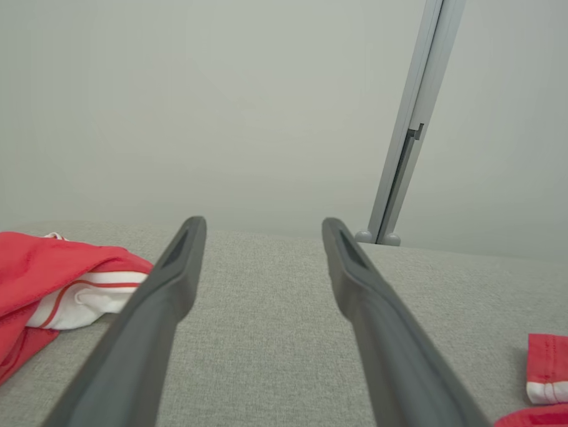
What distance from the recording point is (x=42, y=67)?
0.579 meters

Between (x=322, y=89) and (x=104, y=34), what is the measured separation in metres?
0.433

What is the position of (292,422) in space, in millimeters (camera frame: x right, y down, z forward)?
(6, 135, 199)

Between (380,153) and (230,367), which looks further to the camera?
(380,153)

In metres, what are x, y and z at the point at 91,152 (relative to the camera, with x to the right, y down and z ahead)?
(-0.425, -0.135, 0.656)

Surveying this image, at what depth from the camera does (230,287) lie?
0.313 meters

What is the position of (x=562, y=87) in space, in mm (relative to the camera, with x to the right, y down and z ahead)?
(554, -249, 595)

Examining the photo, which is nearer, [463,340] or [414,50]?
[463,340]

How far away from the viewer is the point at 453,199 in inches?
27.69

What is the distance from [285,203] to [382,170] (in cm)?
22.4

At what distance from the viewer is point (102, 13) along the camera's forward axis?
0.540 m

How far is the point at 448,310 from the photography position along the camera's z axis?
1.035 ft

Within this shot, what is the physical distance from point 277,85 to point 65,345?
53.6 cm

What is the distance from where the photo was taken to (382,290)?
0.076 metres

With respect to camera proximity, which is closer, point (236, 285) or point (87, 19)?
point (236, 285)

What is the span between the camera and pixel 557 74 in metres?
0.584

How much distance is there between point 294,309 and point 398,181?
1.643ft

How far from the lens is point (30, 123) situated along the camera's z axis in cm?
62.7

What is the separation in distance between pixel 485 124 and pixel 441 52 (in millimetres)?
178

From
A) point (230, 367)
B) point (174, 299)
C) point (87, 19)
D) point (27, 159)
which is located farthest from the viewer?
point (27, 159)

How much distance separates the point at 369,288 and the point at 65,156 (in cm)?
78.7

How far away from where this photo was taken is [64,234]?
15.47 inches

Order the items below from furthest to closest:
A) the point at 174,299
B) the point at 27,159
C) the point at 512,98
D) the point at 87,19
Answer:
the point at 27,159 > the point at 512,98 > the point at 87,19 > the point at 174,299
